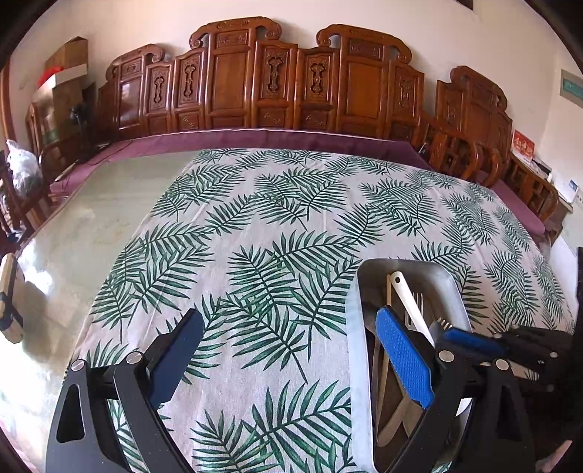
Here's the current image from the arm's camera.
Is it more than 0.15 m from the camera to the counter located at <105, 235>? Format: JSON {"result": true}
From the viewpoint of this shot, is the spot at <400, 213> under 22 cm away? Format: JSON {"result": false}
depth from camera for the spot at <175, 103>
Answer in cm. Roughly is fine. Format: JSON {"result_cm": 102}
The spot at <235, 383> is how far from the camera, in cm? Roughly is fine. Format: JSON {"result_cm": 17}
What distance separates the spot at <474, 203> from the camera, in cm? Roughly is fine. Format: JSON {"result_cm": 45}
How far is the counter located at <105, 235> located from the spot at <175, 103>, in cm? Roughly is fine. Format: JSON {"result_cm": 110}
